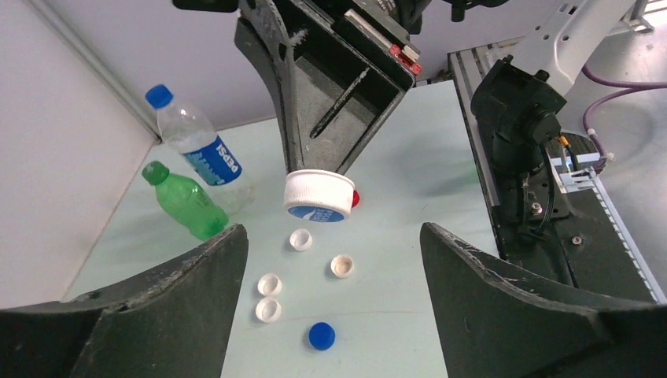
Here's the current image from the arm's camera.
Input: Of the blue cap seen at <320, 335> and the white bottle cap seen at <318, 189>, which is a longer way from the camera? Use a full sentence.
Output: For the blue cap seen at <320, 335> versus the white bottle cap seen at <318, 189>, the deeper object is the blue cap.
